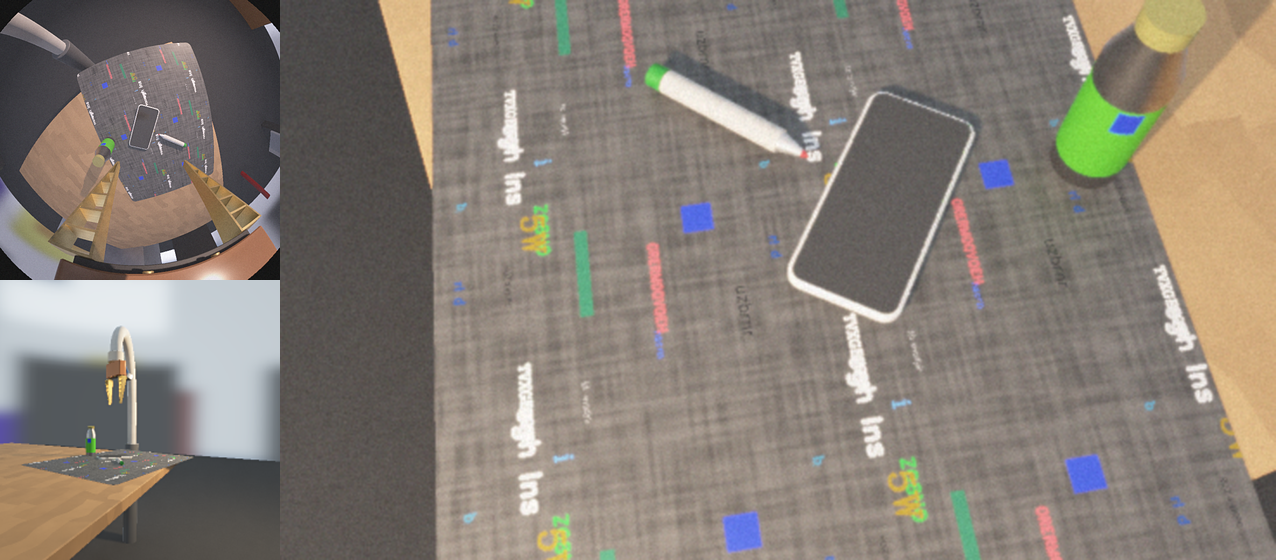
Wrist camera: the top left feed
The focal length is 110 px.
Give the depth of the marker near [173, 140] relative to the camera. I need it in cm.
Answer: 37.6 cm
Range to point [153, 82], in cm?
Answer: 32.5 cm
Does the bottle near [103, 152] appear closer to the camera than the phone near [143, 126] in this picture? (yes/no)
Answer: yes
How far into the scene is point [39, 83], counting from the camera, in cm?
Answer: 74.9 cm
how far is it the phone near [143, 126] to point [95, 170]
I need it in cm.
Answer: 26.7 cm
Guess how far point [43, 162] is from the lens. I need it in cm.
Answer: 39.9 cm
